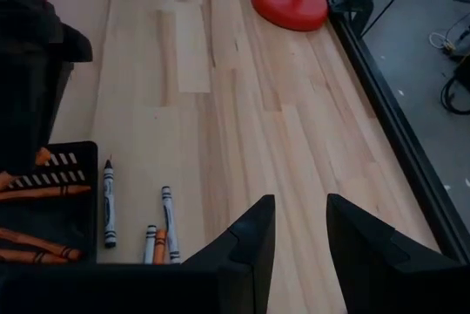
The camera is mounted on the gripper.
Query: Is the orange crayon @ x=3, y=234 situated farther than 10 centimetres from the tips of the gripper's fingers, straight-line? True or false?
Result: true
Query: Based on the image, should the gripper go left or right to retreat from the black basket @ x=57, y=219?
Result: right
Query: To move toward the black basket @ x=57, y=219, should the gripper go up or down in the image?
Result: down
